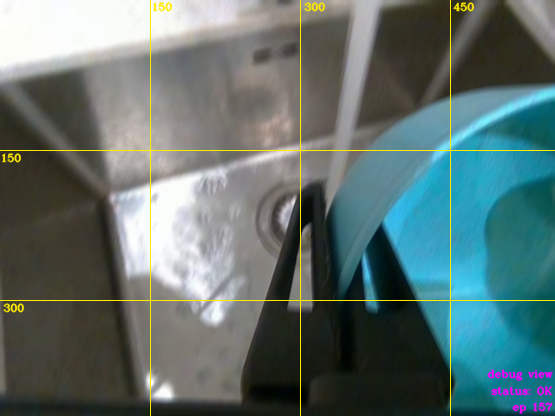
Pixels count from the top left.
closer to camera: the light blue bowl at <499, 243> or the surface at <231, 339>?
The light blue bowl at <499, 243> sits closer.

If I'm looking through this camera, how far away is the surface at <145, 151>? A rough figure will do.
443 mm from the camera.

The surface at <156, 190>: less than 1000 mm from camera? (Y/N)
Y

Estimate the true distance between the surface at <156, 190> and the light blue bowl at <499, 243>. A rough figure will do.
~425 mm

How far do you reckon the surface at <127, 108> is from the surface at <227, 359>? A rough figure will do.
The distance is about 287 mm.

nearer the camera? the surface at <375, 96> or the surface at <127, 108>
I'd say the surface at <127, 108>.

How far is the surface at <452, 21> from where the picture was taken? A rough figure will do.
Its depth is about 412 mm.

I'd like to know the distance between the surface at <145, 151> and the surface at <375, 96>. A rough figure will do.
roughly 292 mm

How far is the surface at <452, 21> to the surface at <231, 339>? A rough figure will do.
437 mm or so.

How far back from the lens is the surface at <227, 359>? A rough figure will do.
About 422 mm.

